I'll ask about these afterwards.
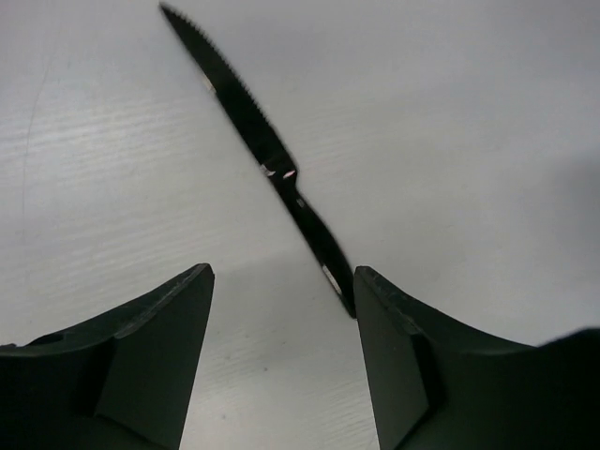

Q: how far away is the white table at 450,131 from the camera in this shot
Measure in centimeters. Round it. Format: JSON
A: {"estimate_cm": 24}
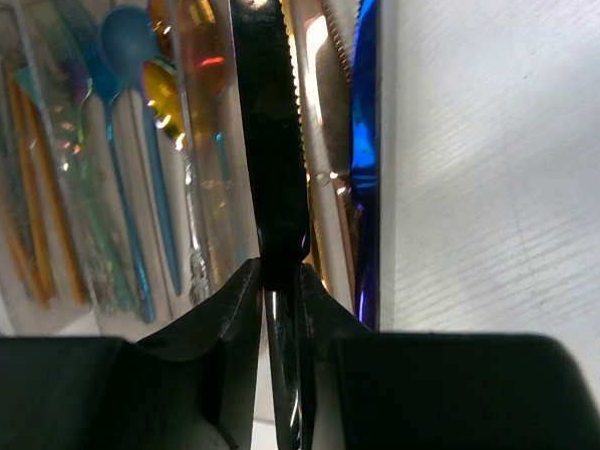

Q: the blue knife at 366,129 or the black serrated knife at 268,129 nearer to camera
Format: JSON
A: {"estimate": "black serrated knife"}
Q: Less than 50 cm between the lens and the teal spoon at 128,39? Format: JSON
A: {"estimate": true}
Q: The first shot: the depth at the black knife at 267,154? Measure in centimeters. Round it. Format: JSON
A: {"estimate_cm": 22}
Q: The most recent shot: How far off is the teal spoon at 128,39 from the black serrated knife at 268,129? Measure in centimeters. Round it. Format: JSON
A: {"estimate_cm": 13}
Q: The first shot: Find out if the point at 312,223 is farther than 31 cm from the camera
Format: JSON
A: {"estimate": false}
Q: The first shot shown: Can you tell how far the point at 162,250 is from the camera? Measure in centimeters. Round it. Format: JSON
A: {"estimate_cm": 21}
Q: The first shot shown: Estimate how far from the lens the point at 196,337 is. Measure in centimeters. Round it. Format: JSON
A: {"estimate_cm": 13}
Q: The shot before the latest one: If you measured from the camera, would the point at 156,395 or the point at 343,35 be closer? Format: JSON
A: {"estimate": "point at 156,395"}
